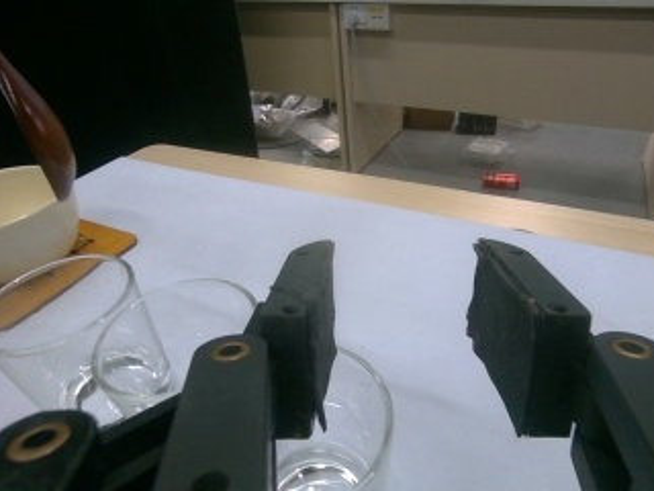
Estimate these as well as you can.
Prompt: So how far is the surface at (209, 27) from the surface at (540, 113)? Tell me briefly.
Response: The Euclidean distance from the surface at (209, 27) to the surface at (540, 113) measures 111.0 centimeters.

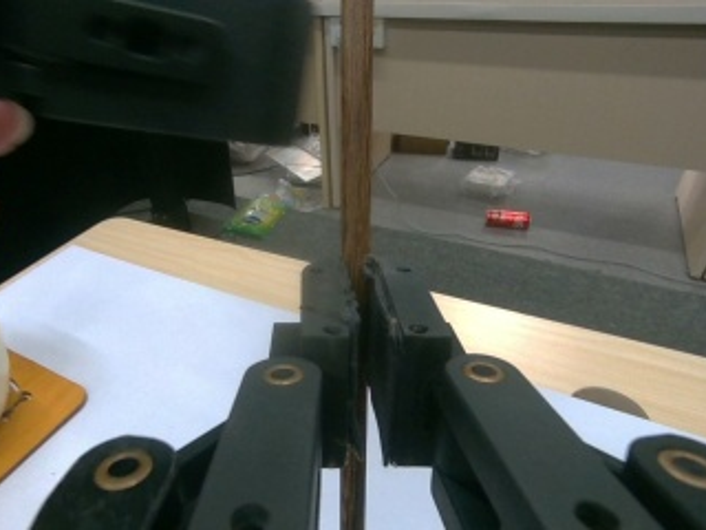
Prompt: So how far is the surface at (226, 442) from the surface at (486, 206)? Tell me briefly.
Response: The Euclidean distance from the surface at (226, 442) to the surface at (486, 206) measures 192.0 centimeters.

